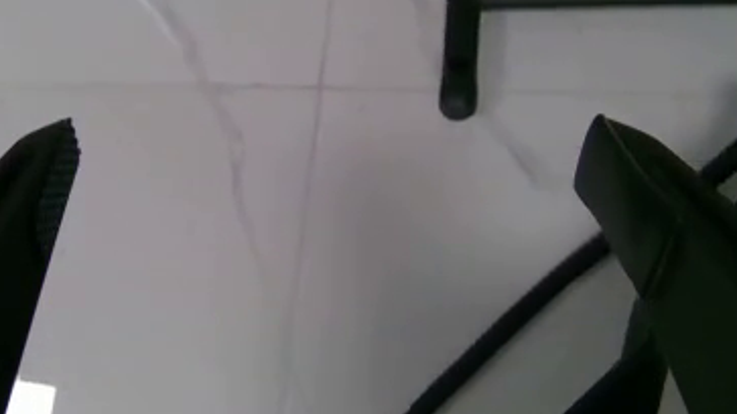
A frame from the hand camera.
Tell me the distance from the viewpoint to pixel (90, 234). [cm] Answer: Approx. 76.2 centimeters.
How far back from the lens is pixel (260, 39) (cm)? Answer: Approx. 78.8 centimeters.
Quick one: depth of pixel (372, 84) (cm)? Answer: Approx. 75.8 centimeters.
